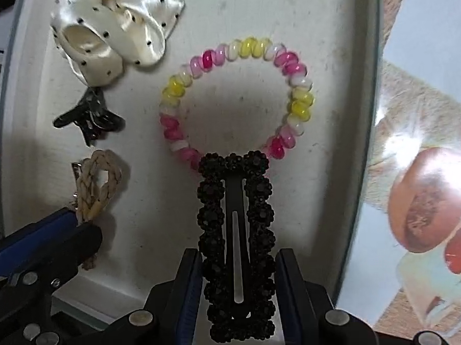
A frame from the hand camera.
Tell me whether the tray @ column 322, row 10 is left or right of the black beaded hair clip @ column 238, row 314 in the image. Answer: right
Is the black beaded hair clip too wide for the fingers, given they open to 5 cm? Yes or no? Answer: No
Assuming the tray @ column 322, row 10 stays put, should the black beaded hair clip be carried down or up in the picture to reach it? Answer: up
